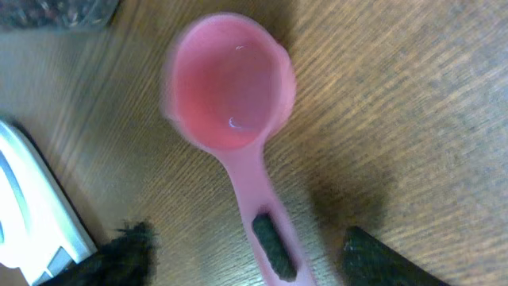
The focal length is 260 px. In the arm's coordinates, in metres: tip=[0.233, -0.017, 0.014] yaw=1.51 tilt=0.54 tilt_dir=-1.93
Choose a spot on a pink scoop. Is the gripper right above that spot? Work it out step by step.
Pink scoop: pixel (232, 86)
Where the gripper would land: (281, 205)
Error right in the picture ≈ -0.018 m
Error up in the picture ≈ 0.053 m
Picture right, in the arm's axes = (cos(yaw), sin(yaw)) = (cos(1.51), sin(1.51)) = (0.061, 0.998)
Picture up, in the arm's axes = (-sin(yaw), cos(yaw)) = (-0.998, 0.061)
Move = error right × picture right + error up × picture up = -0.018 × (0.061, 0.998) + 0.053 × (-0.998, 0.061) = (-0.054, -0.015) m
Target = tip + move = (0.233, -0.017) + (-0.054, -0.015) = (0.179, -0.032) m
Distance to move = √((-0.054)² + (-0.015)²) = 0.056 m
Lined up (within 0.02 m)? 0.056 ≥ 0.02, so no
